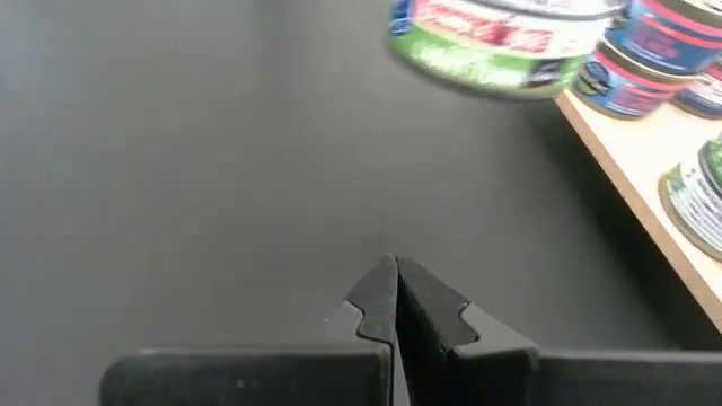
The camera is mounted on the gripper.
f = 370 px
**Question:** I wonder if the spot at 482,52 is further away from the camera than the spot at 87,64.
**Answer:** No

**Question:** Depth to the spot at 656,302, please. Use meters. No need to be exact.
**Answer:** 0.25 metres

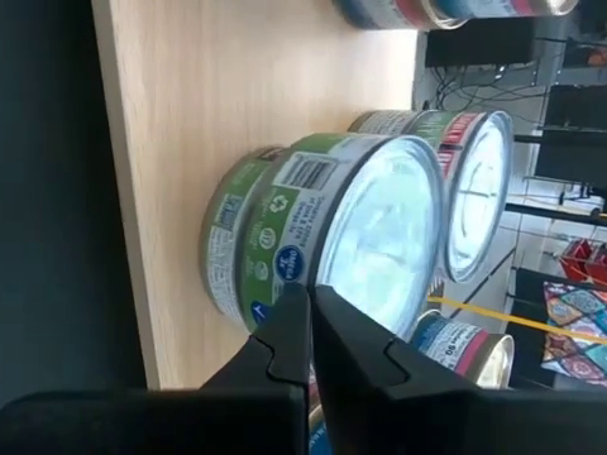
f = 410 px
**Question:** I wonder if the spot at 354,314 is further away from the camera than the spot at 290,67.
**Answer:** No

**Question:** Depth to the spot at 187,247, please. Use meters. No need to be exact.
**Answer:** 0.16 metres

